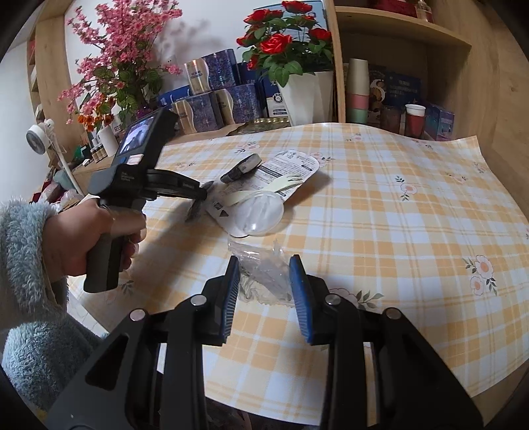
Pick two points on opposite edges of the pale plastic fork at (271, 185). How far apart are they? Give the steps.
Actual size ≈ 12.1 cm
Endpoints: (221, 203), (301, 176)
Apparent size = sqrt((301 - 221)^2 + (203 - 176)^2) = 84 px
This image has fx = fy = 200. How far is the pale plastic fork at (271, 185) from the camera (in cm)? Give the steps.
Distance from the camera = focal length * actual size / apparent size = 200 * 12.1 / 84 = 28.8 cm
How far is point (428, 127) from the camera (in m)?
0.457
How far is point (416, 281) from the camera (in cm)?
15.7
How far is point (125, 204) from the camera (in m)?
0.180
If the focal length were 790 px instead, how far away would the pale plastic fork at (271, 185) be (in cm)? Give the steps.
Distance from the camera = focal length * actual size / apparent size = 790 * 12.1 / 84 = 113.8 cm
